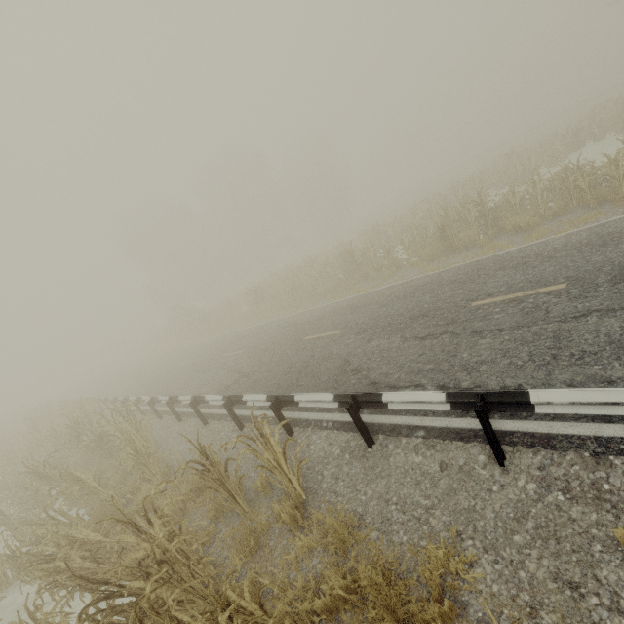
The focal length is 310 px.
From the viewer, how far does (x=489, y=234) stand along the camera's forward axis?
1183 centimetres

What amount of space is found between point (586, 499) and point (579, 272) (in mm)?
4921

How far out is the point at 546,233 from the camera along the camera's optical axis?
9414mm

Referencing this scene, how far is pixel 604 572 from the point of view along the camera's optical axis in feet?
8.57

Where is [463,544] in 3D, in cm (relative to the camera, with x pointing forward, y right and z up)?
(331, 161, -247)

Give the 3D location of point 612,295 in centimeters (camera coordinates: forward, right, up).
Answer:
(518, 499, 27)

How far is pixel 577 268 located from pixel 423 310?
3.27 metres

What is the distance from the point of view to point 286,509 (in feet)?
14.8

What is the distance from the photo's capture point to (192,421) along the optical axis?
10266 millimetres

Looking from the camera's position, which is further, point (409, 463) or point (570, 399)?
point (409, 463)

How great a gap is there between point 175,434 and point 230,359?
445 centimetres

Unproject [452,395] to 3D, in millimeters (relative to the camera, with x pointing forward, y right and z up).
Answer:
(4086, 1845, -1092)

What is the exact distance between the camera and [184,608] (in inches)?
157

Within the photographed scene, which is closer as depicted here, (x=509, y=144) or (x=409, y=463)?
(x=409, y=463)

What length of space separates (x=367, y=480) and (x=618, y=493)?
2820mm

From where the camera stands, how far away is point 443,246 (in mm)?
13094

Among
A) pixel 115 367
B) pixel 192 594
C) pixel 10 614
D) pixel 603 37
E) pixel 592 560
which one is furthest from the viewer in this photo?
pixel 603 37

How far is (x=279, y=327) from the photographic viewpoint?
15.1 metres

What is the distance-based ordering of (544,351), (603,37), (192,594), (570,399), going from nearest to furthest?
1. (570,399)
2. (192,594)
3. (544,351)
4. (603,37)

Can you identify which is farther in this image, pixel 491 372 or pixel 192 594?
pixel 491 372
